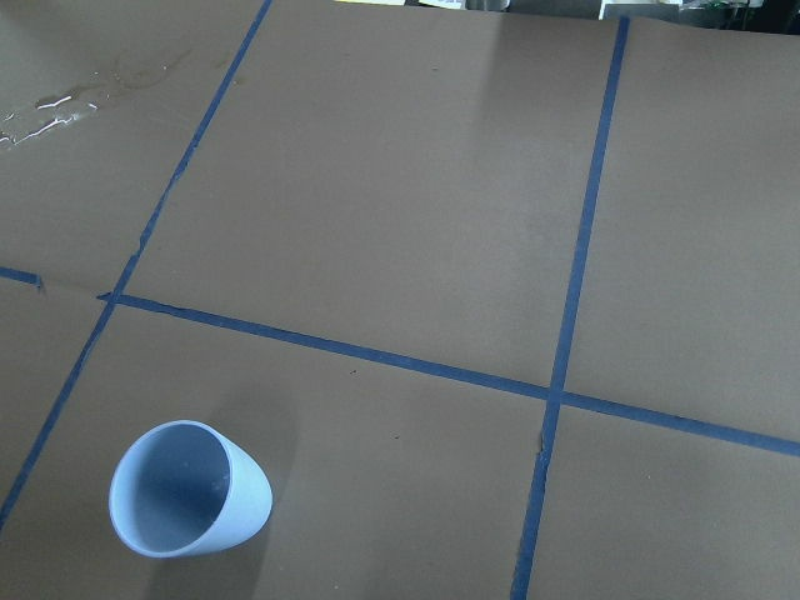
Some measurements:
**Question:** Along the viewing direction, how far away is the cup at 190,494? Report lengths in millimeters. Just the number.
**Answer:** 431

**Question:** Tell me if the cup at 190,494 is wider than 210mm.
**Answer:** No.

